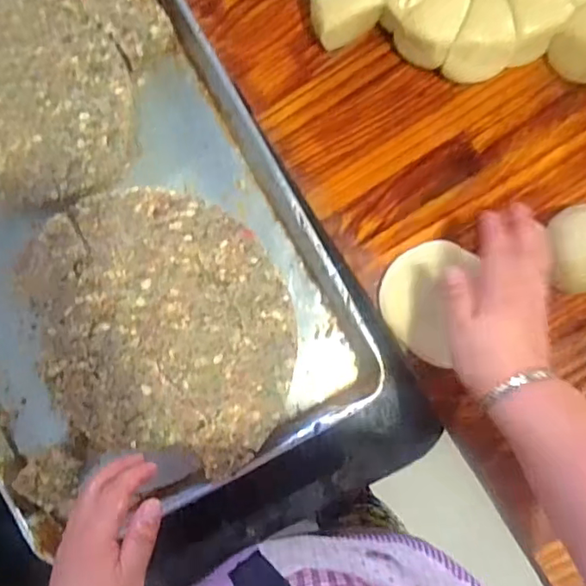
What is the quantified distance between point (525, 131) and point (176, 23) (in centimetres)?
36.9

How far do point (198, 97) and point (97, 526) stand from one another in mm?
447

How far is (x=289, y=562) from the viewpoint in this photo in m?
0.442

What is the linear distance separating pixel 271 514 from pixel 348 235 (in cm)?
30.5

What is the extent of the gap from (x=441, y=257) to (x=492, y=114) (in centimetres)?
14.9

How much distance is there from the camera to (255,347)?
1.729 ft

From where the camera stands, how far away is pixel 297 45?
574 millimetres

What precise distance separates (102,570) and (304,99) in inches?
18.39

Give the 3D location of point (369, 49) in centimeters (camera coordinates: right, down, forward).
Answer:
(7.0, -23.9, 58.4)

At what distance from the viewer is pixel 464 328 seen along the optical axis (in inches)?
18.92

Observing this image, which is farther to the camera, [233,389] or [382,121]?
[382,121]

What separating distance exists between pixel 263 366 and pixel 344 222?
16.4 cm

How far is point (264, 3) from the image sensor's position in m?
0.574

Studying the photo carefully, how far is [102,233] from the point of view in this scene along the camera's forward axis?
0.527m

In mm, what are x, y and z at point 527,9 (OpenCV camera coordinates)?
(204, -252, 555)

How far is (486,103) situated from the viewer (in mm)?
581

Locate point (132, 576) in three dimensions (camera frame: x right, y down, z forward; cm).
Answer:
(-11.5, 20.4, 36.4)

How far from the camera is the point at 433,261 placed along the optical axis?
550 mm

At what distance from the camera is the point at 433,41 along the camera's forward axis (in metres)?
0.543

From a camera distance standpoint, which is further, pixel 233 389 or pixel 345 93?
pixel 345 93
